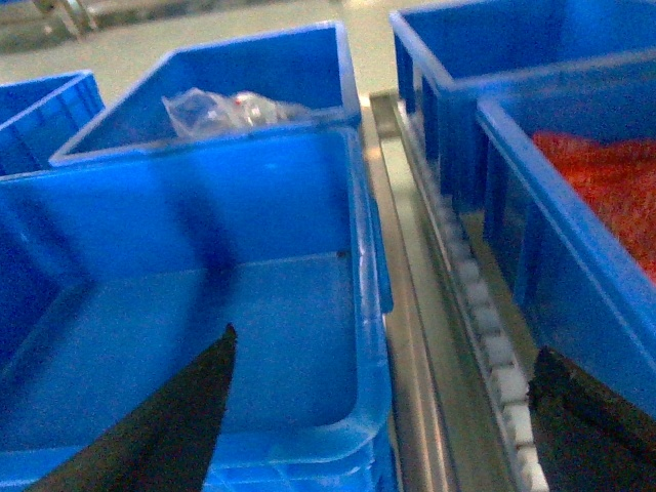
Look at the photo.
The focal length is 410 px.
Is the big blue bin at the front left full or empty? The big blue bin at the front left is empty.
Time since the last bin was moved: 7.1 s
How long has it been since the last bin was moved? 7.1 seconds
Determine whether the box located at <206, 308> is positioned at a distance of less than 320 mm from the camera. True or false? False.
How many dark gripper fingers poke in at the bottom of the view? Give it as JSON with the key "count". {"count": 2}
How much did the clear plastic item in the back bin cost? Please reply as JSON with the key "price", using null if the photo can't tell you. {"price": null}
